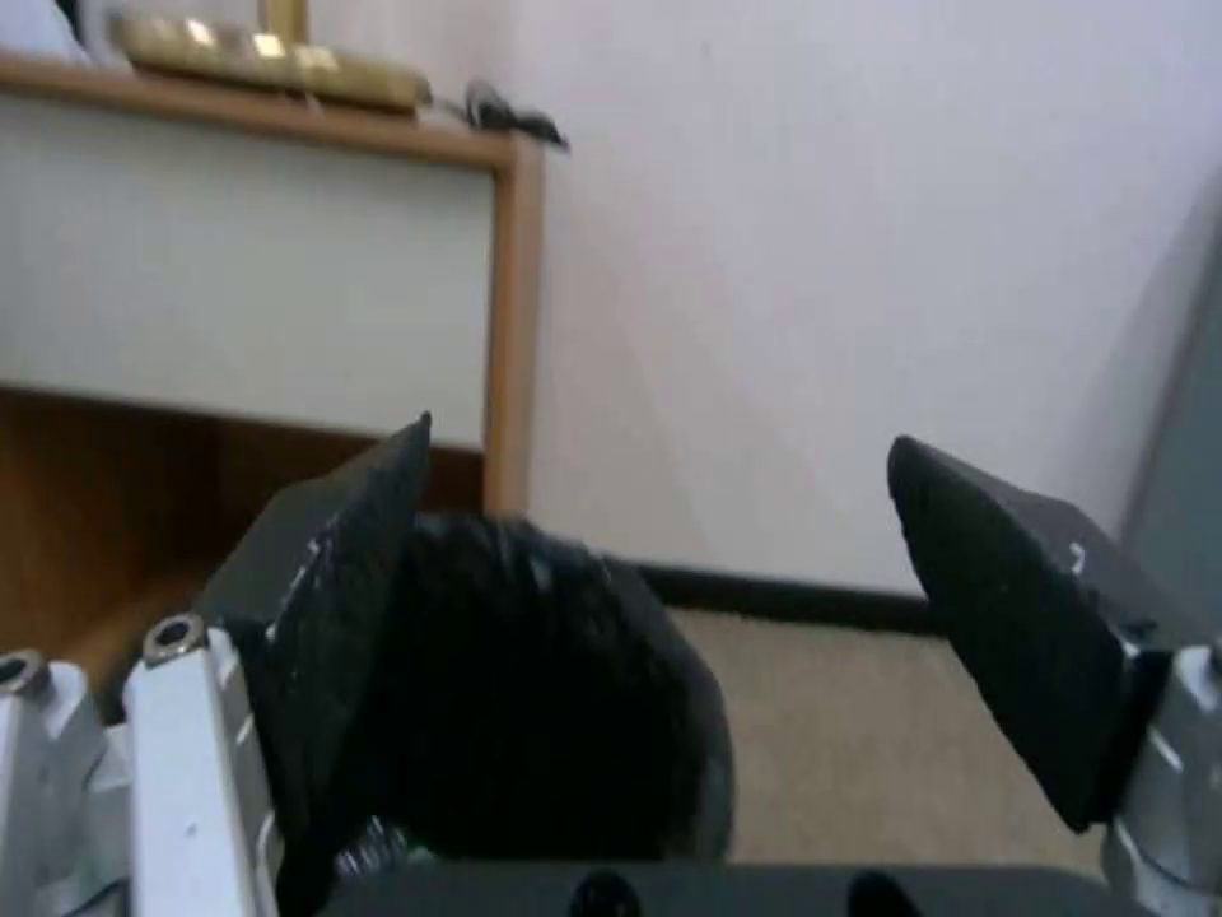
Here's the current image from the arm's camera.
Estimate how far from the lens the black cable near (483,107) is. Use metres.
0.664

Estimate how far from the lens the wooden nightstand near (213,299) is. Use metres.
0.411

